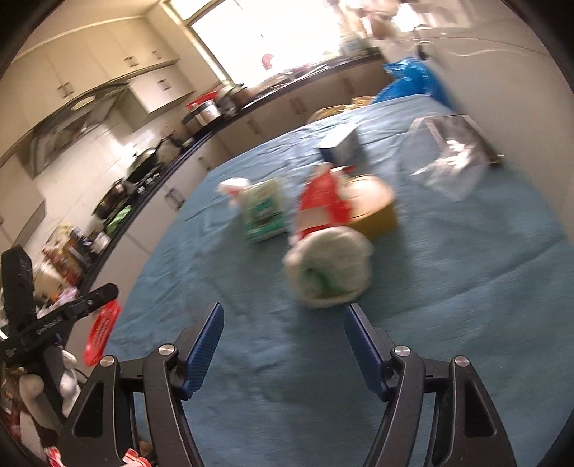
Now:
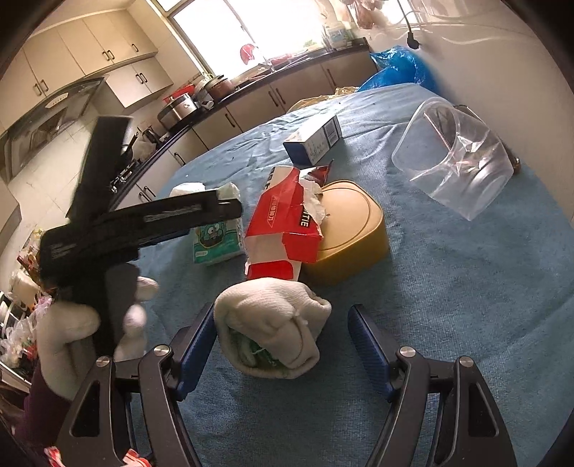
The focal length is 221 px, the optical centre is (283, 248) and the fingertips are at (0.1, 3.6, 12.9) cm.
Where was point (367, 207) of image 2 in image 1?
[382, 191]
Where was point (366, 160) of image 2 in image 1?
[382, 161]
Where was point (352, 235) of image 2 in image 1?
[371, 208]
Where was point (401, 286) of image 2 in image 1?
[407, 244]
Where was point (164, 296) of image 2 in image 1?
[215, 269]
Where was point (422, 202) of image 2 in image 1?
[423, 190]
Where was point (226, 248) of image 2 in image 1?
[274, 226]
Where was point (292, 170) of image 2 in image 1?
[326, 168]
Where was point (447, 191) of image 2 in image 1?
[440, 180]
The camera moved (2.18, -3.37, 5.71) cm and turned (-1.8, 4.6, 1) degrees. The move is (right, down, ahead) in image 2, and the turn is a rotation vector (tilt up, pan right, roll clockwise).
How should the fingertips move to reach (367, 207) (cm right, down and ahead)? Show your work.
In image 1: (382, 191)
Lens distortion: too large to triangulate
Depth by eye ~ 12.9 cm
Right of the camera ~ 5.2 cm
Down from the camera ~ -2.5 cm
Offset = (right, down, depth) - fingertips = (5.2, -2.5, 12.9) - (0.1, 3.6, 12.9) = (5.1, -6.1, 0.0) cm
If I closed now, would that point be between the fingertips? no
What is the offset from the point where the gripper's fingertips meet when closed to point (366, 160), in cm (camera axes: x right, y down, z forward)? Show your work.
In image 1: (382, 161)
Lens distortion: too large to triangulate
Depth by eye ~ 21.0 cm
Right of the camera ~ 8.9 cm
Down from the camera ~ -9.3 cm
Offset = (right, down, depth) - fingertips = (8.9, -9.3, 21.0) - (0.1, 3.6, 12.9) = (8.8, -12.9, 8.1) cm
If I closed now, would that point be between the fingertips? no
